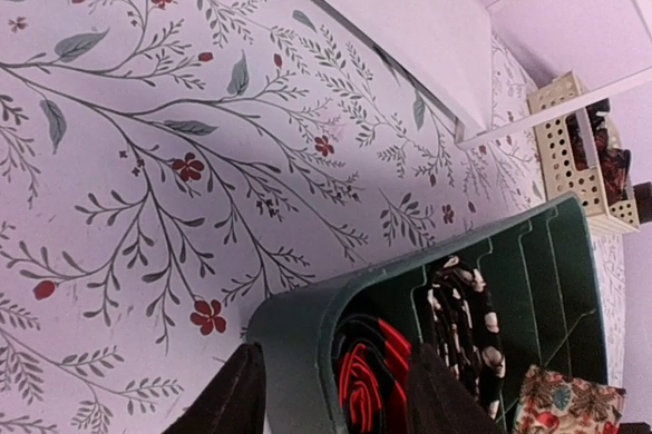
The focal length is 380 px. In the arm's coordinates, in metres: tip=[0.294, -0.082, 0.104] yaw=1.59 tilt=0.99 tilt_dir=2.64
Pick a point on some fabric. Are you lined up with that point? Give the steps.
Fabric: pixel (562, 407)
Going straight down, the gripper lands at: (309, 355)
Offset right in the picture: about 0.186 m
Offset up in the picture: about -0.064 m
Picture right, in the arm's axes = (cos(yaw), sin(yaw)) = (cos(1.59), sin(1.59)) = (-0.019, 1.000)
Picture up, in the arm's axes = (-sin(yaw), cos(yaw)) = (-1.000, -0.019)
Move = offset right * picture right + offset up * picture up = 0.186 * (-0.019, 1.000) + (-0.064) * (-1.000, -0.019) = (0.060, 0.187) m
Target = tip + move = (0.294, -0.082) + (0.060, 0.187) = (0.354, 0.105) m
Length of the move = sqrt(0.060^2 + 0.187^2) = 0.196 m
Lined up (within 0.02 m)? 0.196 >= 0.02, so no
